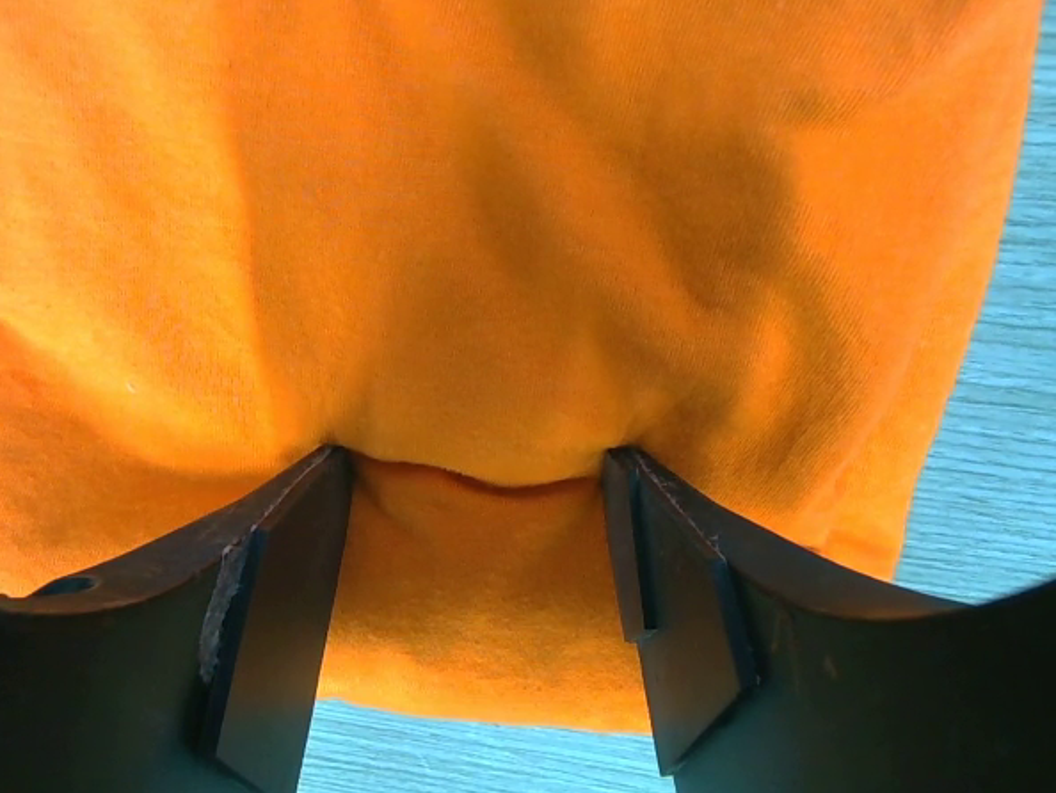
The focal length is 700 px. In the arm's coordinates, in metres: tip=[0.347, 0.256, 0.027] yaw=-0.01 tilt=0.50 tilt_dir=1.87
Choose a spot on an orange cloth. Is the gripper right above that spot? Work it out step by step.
Orange cloth: pixel (496, 219)
Spot straight below the gripper: (476, 463)
Error right in the image: about 0.005 m
Error up in the image: about 0.054 m
Image right, in the arm's axes = (cos(yaw), sin(yaw)) = (cos(-0.01), sin(-0.01)) = (1.000, -0.010)
Image up, in the arm's axes = (-sin(yaw), cos(yaw)) = (0.010, 1.000)
Move = error right * image right + error up * image up = 0.005 * (1.000, -0.010) + 0.054 * (0.010, 1.000) = (0.006, 0.054) m
Goal = tip + move = (0.347, 0.256) + (0.006, 0.054) = (0.353, 0.310) m
Distance to move = sqrt(0.006^2 + 0.054^2) = 0.054 m
Lined up (within 0.02 m)? 0.054 >= 0.02, so no
